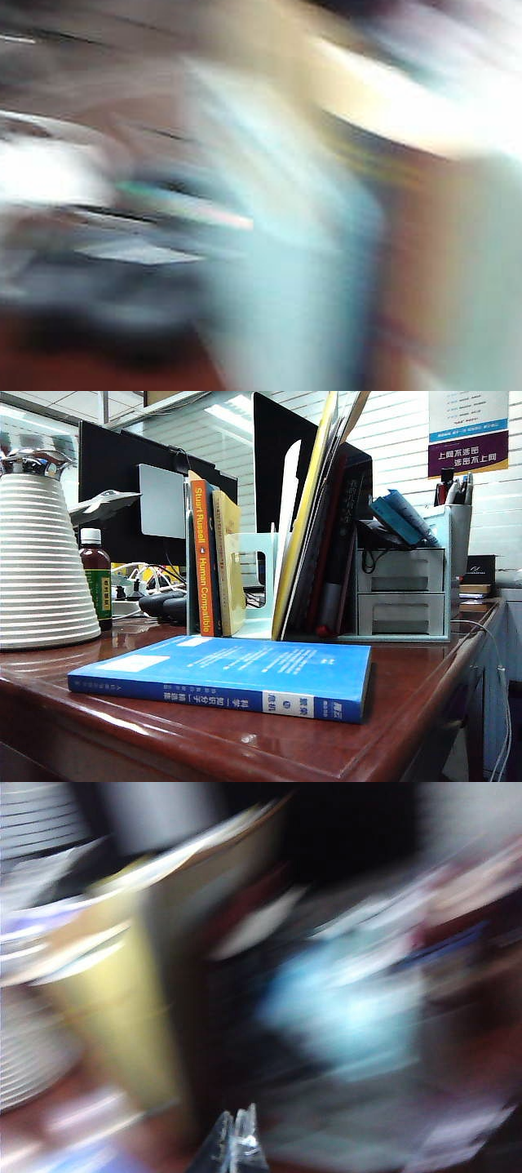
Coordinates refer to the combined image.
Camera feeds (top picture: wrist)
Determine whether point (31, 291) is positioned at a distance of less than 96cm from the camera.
yep

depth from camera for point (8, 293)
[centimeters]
Estimated at 53.6cm.

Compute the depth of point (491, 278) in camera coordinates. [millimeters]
Point (491, 278) sits about 402mm away.

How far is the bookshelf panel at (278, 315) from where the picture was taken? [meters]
Close to 0.418m.

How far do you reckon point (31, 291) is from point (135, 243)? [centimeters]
I'd say 8.6cm.

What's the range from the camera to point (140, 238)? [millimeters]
About 584mm from the camera.

